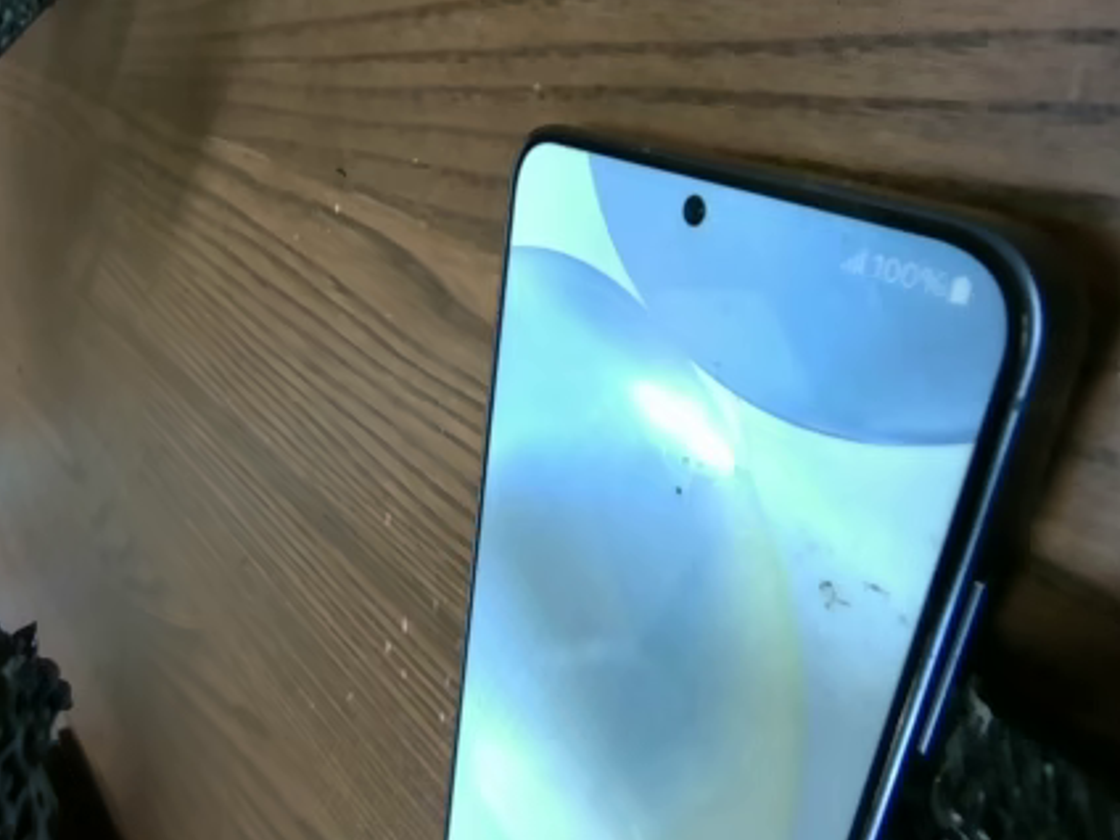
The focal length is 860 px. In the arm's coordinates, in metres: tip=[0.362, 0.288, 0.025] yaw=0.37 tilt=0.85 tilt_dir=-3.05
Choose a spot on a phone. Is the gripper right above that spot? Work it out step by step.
Phone: pixel (719, 556)
Going straight down, the gripper lands at: (618, 605)
Offset right in the image ≈ 0.015 m
Offset up in the image ≈ 0.013 m
Image right, in the arm's axes = (cos(yaw), sin(yaw)) = (cos(0.37), sin(0.37)) = (0.932, 0.362)
Image up, in the arm's axes = (-sin(yaw), cos(yaw)) = (-0.362, 0.932)
Move = offset right × image right + offset up × image up = 0.015 × (0.932, 0.362) + 0.013 × (-0.362, 0.932) = (0.009, 0.018) m
Goal = tip + move = (0.362, 0.288) + (0.009, 0.018) = (0.371, 0.306) m
Distance to move = √(0.009² + 0.018²) = 0.02012 m
Lined up (within 0.02 m)? 0.02012 ≥ 0.02, so no
